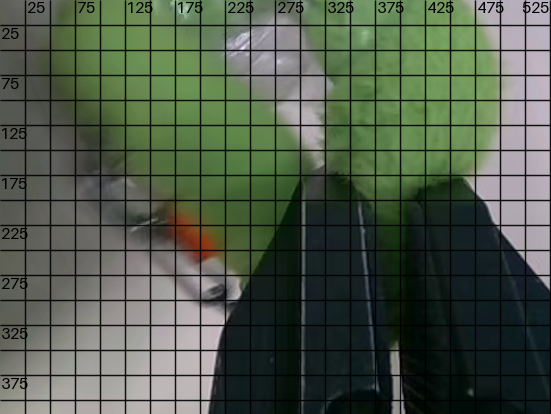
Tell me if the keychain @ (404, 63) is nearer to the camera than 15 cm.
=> Yes
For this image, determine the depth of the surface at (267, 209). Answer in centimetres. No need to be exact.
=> 9 cm from the camera.
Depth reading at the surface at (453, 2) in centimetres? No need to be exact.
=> I'd estimate 10 cm.
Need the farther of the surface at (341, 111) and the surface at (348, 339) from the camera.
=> The surface at (341, 111), by depth.
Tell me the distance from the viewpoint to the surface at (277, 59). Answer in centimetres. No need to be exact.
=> 10 cm.
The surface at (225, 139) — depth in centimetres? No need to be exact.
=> Approximately 9 cm.
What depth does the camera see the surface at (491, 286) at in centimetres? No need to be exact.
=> About 7 cm from the camera.
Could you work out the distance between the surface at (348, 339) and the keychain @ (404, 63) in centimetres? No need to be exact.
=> They're about 4 cm apart.
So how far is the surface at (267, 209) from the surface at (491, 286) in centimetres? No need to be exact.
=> Close to 3 cm.
